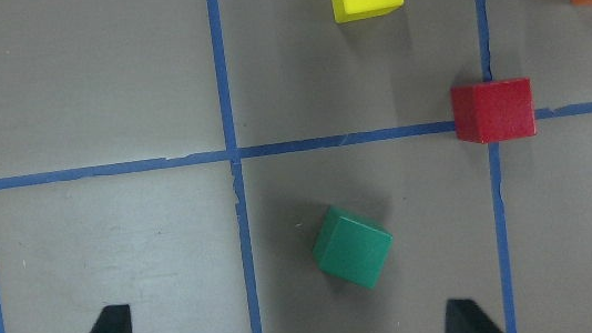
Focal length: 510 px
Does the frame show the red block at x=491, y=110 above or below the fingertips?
above
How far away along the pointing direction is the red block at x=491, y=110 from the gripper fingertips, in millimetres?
272
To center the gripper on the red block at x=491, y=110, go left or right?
right
